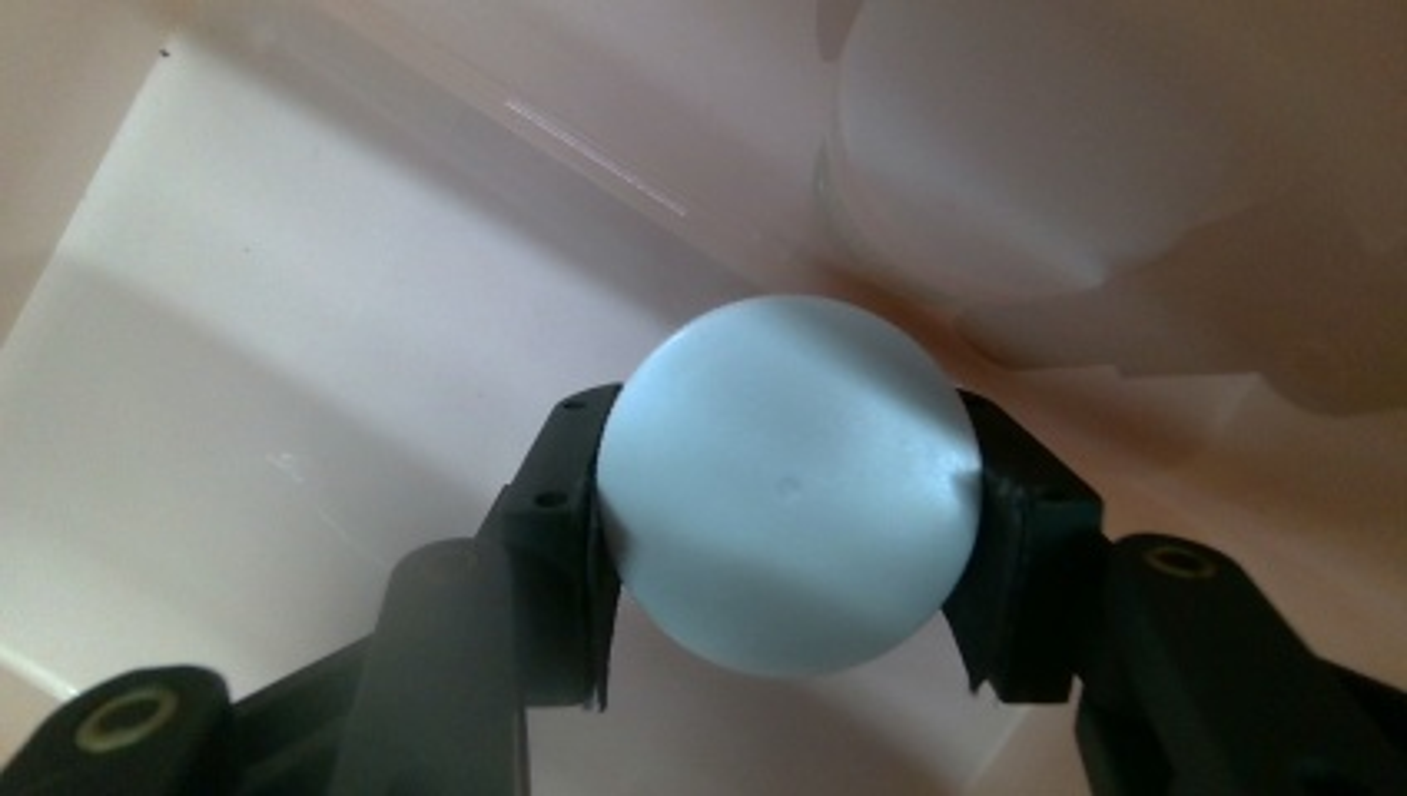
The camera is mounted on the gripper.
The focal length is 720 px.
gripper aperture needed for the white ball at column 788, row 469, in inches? 1.7
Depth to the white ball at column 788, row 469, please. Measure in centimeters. 8.0
